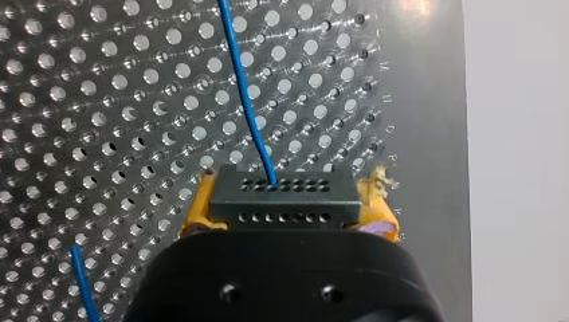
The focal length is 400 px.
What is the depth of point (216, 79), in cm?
25.2
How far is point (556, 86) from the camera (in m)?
0.261
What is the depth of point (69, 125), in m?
0.262
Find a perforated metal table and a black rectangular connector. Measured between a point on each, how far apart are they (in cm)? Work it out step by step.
Perforated metal table: pixel (430, 101), depth ≈ 25.8 cm
Black rectangular connector: pixel (282, 197), depth ≈ 11.3 cm
Gap across the image ≈ 10.7 cm
Depth gap = 25.8 − 11.3 = 14.5 cm
Total distance = √(gap across the image² + depth gap²) = √(10.7² + 14.5²) = 18.0 cm
